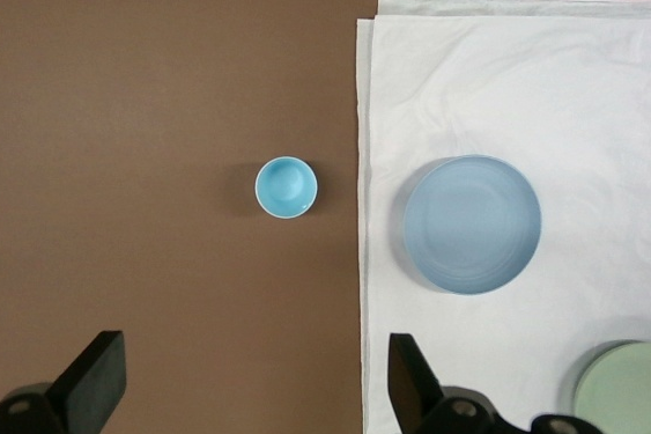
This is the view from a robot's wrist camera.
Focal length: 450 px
Does the plate at pixel column 472, row 213 fit in 4.1 inches of space side to side? Answer yes or no. No
